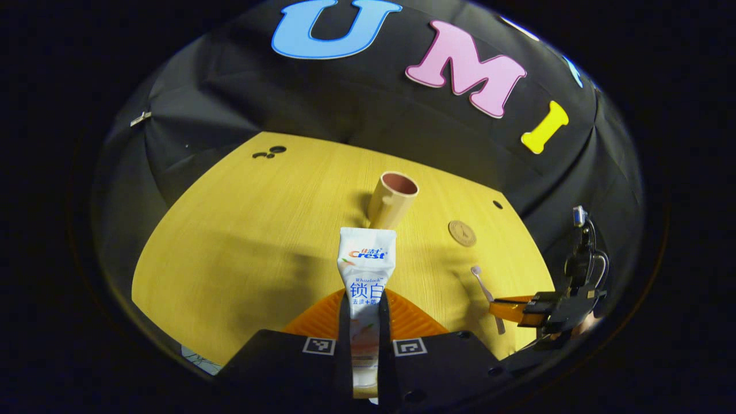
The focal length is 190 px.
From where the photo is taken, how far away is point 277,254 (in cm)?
26.5

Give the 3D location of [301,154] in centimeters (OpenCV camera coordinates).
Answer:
(-19.2, -19.0, 48.6)

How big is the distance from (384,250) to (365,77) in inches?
19.84

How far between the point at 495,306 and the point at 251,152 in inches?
28.06

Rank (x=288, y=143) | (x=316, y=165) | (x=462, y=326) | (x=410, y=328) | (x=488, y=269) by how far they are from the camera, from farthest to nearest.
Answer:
(x=288, y=143), (x=316, y=165), (x=488, y=269), (x=462, y=326), (x=410, y=328)

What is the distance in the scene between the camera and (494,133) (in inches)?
18.46

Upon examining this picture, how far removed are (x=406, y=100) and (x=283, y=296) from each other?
59.2 cm

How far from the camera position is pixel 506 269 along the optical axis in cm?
36.9

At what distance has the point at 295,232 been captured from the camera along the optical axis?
30.5 cm

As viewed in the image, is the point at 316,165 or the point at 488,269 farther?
the point at 316,165

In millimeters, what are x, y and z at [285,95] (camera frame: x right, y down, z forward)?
(-249, -405, 412)

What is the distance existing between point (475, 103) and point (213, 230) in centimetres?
75.1

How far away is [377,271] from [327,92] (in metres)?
0.54

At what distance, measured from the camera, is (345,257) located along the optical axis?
0.460ft

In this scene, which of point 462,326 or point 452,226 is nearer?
point 462,326

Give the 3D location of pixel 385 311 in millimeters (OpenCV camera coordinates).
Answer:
(12, 74, 105)

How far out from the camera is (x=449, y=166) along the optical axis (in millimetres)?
626

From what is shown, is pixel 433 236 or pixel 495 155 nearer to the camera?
pixel 433 236

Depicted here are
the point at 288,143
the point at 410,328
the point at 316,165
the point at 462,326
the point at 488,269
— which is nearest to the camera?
the point at 410,328

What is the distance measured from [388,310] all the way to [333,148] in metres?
0.56

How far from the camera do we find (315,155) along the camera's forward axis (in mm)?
500

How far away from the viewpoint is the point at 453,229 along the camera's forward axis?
42.1 cm

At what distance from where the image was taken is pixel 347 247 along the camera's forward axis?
0.14 m
